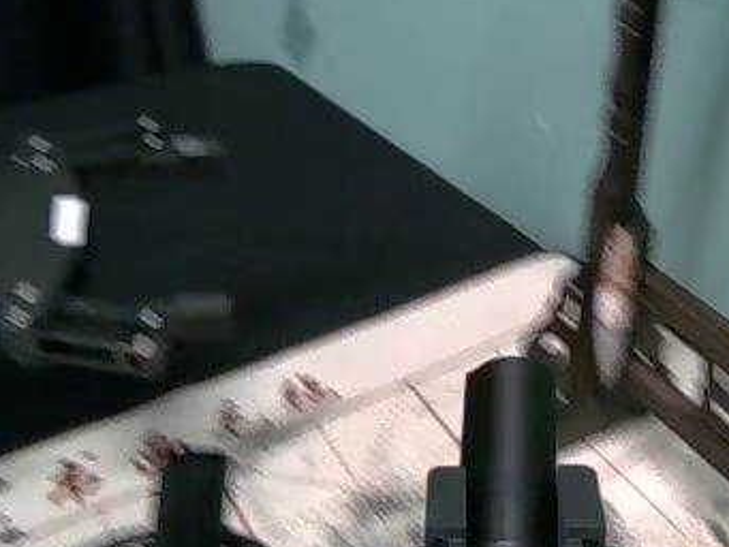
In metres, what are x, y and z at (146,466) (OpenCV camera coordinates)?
(-0.096, 0.086, 0.395)

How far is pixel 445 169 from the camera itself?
602 mm

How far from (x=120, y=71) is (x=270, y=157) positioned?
1.276 feet

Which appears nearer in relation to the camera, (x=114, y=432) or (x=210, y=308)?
(x=210, y=308)

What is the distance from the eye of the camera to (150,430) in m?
0.41

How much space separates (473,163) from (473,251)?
0.08 metres

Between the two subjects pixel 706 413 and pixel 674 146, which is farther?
pixel 674 146

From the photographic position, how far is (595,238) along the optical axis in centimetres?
31.0

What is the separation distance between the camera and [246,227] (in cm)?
55.5

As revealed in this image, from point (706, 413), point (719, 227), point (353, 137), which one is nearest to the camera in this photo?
point (706, 413)

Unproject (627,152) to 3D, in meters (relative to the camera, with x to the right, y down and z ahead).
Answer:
(0.090, -0.042, 0.280)

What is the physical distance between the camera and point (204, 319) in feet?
1.00

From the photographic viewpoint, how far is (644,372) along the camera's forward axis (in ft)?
1.07

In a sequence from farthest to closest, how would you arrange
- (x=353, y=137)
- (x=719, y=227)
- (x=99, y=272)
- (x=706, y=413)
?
1. (x=353, y=137)
2. (x=99, y=272)
3. (x=719, y=227)
4. (x=706, y=413)

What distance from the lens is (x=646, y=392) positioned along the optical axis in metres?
0.32

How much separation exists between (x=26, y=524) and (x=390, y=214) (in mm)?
278

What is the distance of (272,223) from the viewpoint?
558 millimetres

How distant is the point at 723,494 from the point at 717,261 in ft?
0.38

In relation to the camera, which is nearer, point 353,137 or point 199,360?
point 199,360

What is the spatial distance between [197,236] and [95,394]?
5.68 inches

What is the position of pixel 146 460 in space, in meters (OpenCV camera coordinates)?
(-0.096, 0.084, 0.398)

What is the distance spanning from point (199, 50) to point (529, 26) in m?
0.60

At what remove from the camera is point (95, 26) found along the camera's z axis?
3.094 feet
